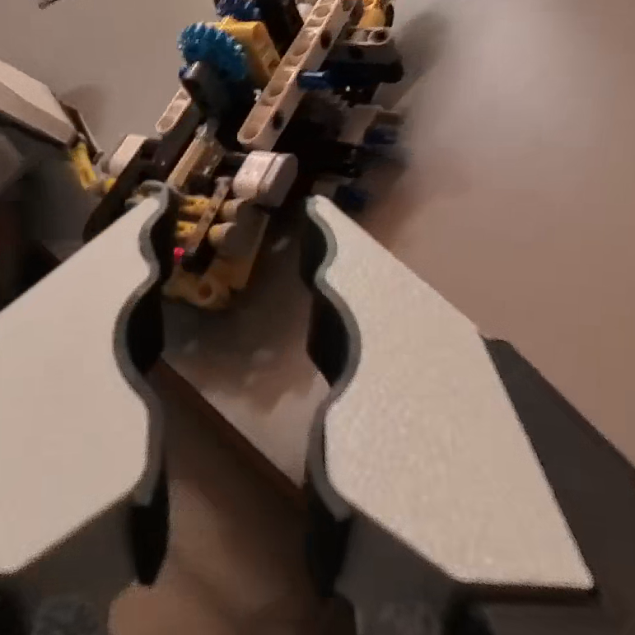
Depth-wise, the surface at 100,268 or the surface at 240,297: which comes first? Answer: The surface at 100,268
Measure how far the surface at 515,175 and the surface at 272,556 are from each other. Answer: 12.5 centimeters
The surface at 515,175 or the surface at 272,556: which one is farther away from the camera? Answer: The surface at 515,175
